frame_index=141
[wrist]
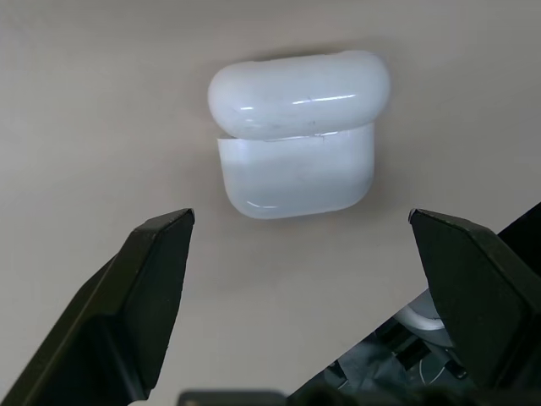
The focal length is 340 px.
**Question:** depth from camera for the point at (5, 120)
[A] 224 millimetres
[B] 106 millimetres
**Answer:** B

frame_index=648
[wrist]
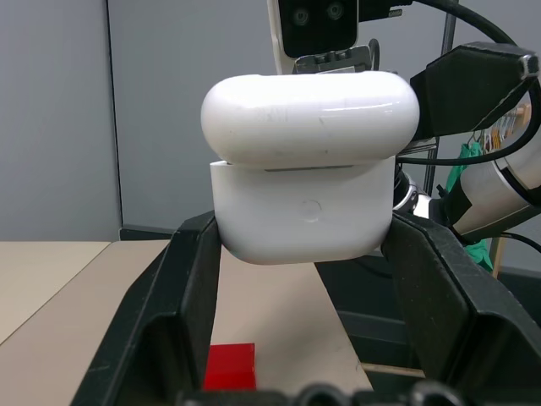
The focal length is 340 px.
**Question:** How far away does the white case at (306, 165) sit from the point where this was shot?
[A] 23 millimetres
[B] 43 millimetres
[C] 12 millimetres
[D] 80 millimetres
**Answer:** D

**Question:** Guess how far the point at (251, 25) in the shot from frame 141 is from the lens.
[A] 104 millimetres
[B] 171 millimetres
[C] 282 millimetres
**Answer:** A

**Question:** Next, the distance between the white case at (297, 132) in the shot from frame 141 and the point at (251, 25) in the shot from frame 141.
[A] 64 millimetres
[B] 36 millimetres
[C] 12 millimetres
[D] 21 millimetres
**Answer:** B

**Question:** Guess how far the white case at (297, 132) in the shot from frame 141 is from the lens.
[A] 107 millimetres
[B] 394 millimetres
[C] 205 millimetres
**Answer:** A

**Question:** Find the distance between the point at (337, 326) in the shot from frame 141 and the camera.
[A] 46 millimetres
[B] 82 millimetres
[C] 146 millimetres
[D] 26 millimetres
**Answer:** C

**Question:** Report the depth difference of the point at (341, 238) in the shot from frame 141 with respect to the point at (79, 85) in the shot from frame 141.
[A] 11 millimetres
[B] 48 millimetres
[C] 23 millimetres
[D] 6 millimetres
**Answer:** C

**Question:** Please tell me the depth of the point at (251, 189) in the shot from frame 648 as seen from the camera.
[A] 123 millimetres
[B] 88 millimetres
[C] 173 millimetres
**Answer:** B

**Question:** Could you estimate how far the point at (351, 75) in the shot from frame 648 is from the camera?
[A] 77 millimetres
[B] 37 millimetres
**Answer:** A

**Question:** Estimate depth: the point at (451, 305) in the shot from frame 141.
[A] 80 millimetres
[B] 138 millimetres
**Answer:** A

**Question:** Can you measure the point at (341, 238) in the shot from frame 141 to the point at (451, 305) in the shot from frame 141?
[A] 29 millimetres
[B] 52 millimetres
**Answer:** B

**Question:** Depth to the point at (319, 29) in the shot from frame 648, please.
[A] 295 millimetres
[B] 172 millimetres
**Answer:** B

